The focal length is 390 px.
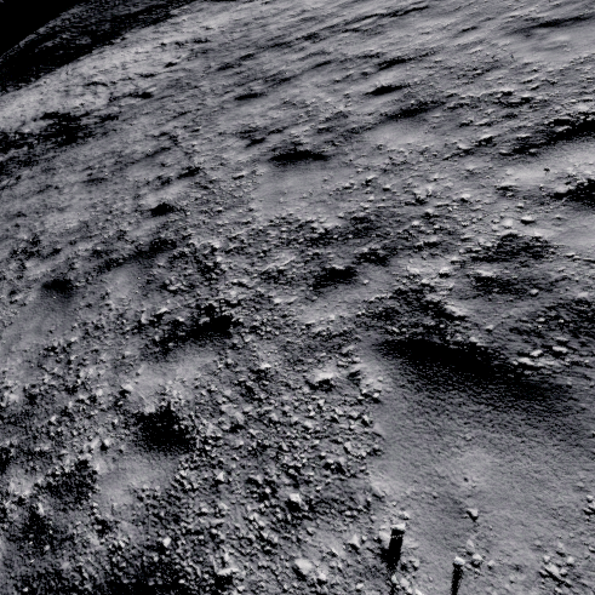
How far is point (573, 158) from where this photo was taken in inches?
135

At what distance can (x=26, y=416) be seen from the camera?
168 inches

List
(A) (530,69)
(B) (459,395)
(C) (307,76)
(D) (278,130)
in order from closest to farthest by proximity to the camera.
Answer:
(B) (459,395), (A) (530,69), (D) (278,130), (C) (307,76)

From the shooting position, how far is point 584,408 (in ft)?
7.13

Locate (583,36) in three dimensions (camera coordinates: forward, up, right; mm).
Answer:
(4803, 3382, 3711)

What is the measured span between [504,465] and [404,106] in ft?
16.3

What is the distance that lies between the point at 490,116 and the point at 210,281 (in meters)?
3.79

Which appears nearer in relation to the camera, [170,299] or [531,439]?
[531,439]

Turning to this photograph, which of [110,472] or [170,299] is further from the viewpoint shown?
[170,299]

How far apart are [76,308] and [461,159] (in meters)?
5.18

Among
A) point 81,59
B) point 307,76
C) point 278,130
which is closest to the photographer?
point 278,130

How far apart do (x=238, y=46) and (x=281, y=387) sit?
47.3 ft

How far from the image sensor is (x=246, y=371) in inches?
133

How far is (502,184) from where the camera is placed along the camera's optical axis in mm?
3576

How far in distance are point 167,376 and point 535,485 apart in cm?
302

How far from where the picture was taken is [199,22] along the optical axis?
2043 cm

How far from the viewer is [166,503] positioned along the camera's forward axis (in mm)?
2890

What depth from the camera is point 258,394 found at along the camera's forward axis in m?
3.17

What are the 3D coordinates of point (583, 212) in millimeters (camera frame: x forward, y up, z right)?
(3010, 681, 2286)

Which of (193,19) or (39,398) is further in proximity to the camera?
(193,19)

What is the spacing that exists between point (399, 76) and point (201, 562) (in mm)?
6879

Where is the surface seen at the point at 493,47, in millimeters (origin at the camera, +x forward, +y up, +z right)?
(5607, 3755, 2952)

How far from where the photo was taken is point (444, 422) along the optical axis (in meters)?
2.44
